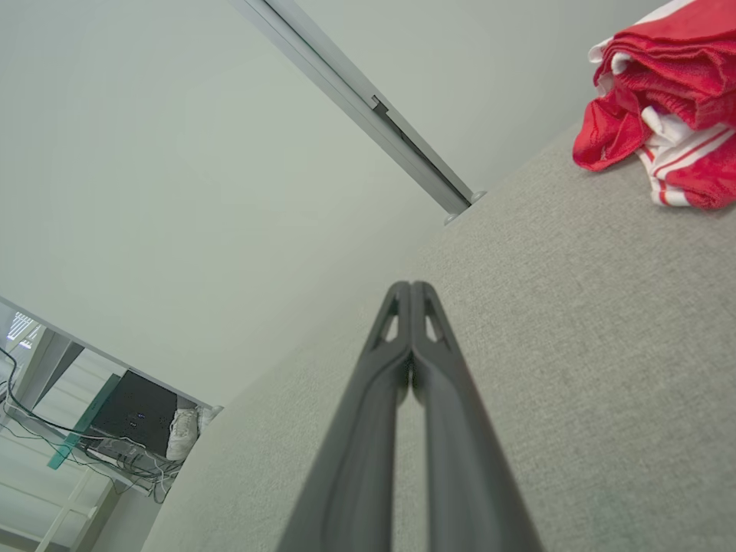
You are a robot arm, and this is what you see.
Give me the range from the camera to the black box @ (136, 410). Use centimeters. about 205.3 centimeters
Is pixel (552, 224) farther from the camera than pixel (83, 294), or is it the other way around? pixel (83, 294)
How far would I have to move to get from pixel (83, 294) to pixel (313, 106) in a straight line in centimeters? about 77.8 centimeters
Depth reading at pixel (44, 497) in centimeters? about 248.5 centimeters
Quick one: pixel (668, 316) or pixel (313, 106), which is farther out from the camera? pixel (313, 106)
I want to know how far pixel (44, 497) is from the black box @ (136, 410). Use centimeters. about 116.8 centimeters
